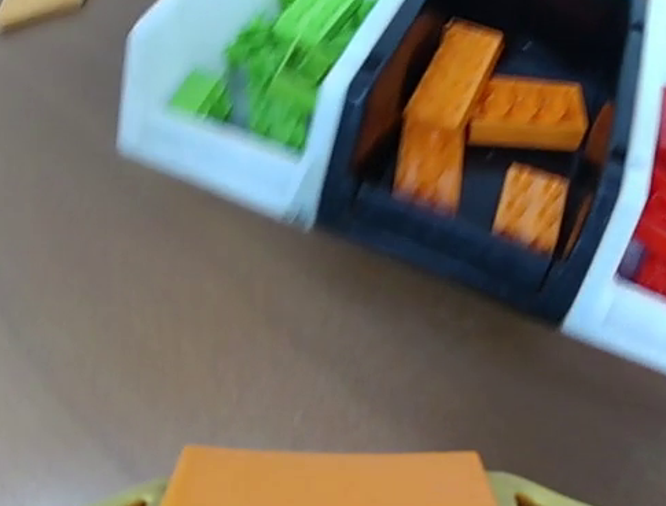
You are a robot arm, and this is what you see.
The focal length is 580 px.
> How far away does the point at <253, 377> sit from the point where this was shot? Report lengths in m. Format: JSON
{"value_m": 0.262}
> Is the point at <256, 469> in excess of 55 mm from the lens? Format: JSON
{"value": true}
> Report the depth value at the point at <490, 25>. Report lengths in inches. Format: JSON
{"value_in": 12.4}
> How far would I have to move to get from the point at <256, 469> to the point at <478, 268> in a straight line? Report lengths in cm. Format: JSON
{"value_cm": 18.2}
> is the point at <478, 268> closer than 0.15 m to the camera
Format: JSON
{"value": false}
